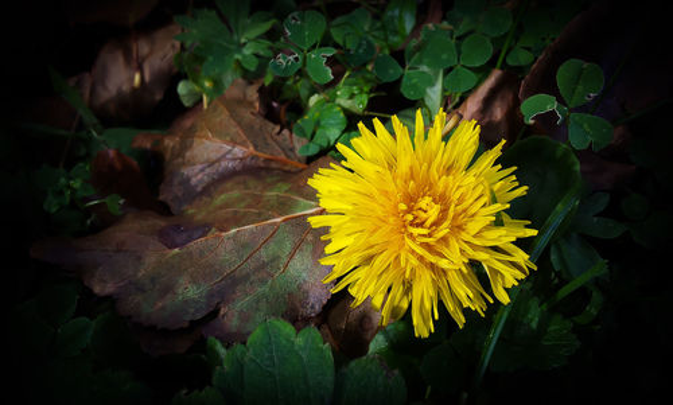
Of the yellow flower disc and the small green plant at (x=575, y=97), the one with the larger depth is the small green plant.
Judging by eye, the curled dry leaf at (x=210, y=259) is 0.12 meters from the camera.
The real-world width of the green leaf at (x=541, y=176) is close to 0.02 meters.
The breadth of the yellow flower disc is about 0.04 meters.
